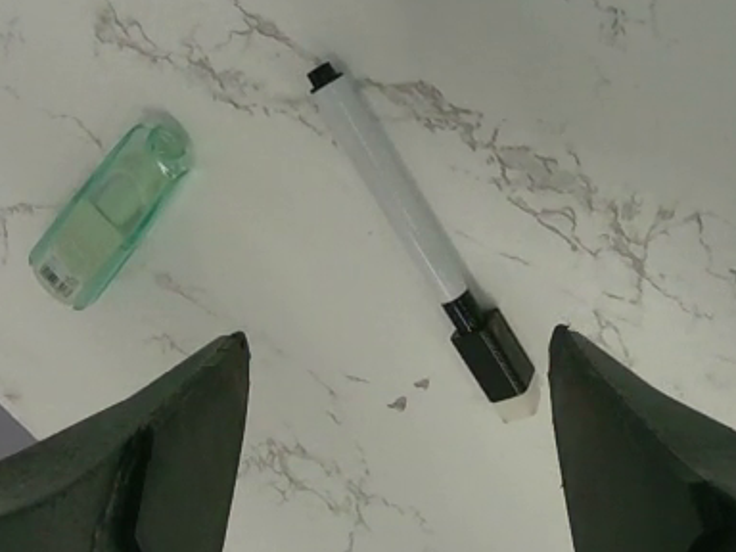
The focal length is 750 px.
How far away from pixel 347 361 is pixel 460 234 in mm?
64

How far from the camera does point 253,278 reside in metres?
0.24

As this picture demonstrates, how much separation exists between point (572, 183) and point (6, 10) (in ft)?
0.58

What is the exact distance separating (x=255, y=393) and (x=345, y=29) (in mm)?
137

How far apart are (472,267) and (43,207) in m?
0.16

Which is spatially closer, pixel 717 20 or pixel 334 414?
pixel 717 20

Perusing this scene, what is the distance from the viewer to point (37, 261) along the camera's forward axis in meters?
0.26

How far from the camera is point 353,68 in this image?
0.637 ft

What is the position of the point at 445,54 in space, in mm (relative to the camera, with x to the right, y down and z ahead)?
(19, -55, 182)

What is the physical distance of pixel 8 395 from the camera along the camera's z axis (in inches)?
13.24

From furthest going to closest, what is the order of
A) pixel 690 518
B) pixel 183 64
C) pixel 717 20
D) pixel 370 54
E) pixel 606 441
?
pixel 183 64
pixel 370 54
pixel 717 20
pixel 606 441
pixel 690 518

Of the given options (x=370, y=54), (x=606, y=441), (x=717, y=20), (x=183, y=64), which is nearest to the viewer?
(x=606, y=441)

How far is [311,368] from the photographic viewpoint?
253 millimetres

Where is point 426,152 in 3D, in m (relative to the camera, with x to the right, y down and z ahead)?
(0.016, -0.033, 0.197)

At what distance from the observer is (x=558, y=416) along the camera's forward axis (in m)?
0.14

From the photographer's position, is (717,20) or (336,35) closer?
(717,20)

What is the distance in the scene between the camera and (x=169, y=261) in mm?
256

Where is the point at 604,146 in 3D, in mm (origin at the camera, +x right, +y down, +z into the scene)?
(57, -31, 178)

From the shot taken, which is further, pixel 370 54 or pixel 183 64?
pixel 183 64

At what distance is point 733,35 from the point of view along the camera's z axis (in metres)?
0.15

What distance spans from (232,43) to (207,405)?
0.12 m

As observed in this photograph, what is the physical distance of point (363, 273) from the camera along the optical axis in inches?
8.88
